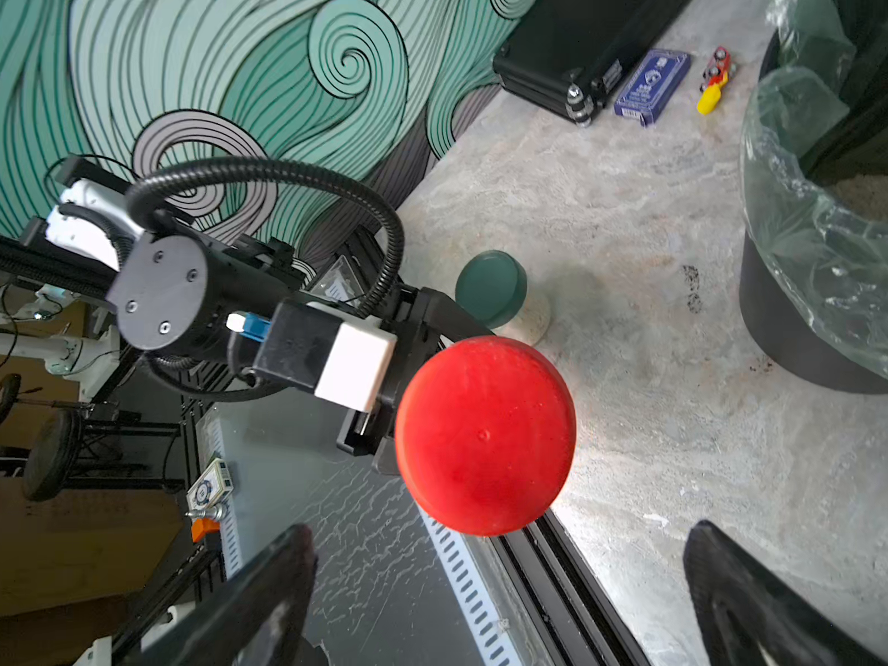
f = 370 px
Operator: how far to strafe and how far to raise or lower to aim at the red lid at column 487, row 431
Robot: 0.2 cm left and 0.5 cm up to line up with the red lid at column 487, row 431.
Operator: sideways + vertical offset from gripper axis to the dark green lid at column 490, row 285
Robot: The sideways and vertical offset from the gripper's axis to the dark green lid at column 490, row 285 is 0.3 cm left and 5.5 cm down.
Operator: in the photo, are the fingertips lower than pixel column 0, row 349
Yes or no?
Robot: Yes.
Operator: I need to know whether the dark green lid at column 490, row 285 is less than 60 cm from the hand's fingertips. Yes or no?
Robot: yes
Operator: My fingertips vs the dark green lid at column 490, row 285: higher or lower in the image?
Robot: The fingertips are lower in the image.
